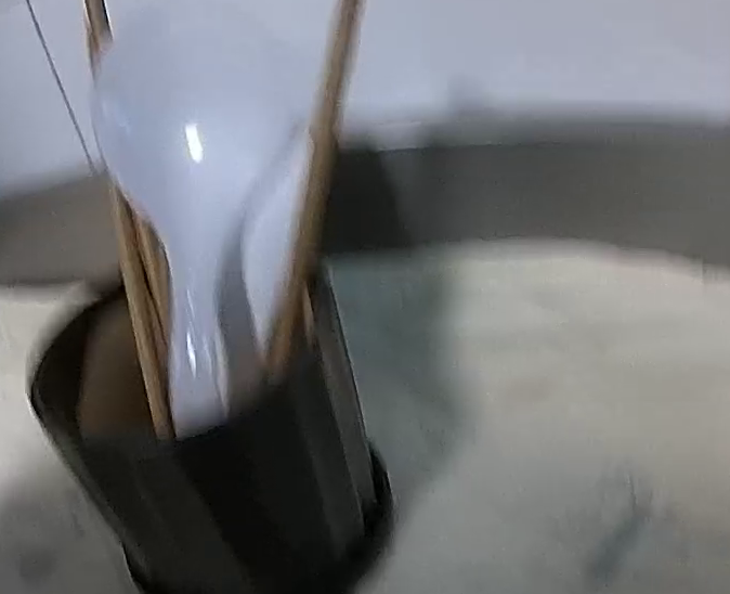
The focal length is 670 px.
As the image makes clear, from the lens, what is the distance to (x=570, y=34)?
275mm

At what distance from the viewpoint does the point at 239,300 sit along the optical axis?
0.23 metres

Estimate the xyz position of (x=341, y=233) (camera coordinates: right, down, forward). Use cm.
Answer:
(-1.1, -3.1, 32.2)

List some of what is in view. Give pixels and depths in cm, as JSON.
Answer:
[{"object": "cream quilted cloth", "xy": [706, 486], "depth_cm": 24.2}, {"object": "white plastic spoon", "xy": [197, 150], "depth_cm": 21.5}, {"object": "black utensil holder", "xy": [230, 486], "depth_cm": 17.8}]

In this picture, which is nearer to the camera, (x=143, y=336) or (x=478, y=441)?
(x=143, y=336)

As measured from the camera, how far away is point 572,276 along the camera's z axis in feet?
0.99

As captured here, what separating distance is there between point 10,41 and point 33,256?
12.7 cm

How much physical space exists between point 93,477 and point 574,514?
0.591 ft

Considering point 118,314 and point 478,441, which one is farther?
point 478,441

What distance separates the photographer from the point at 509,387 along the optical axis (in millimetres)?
306

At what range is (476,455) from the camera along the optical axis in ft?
0.91

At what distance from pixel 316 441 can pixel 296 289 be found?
4.9 cm

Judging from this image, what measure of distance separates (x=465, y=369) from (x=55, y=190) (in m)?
0.23

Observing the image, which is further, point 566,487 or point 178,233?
point 566,487

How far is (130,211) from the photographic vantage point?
0.23 metres

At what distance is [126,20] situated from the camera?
29.5cm

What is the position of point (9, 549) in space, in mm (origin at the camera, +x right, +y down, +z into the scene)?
(-175, 114, 273)

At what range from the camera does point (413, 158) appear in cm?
29.5
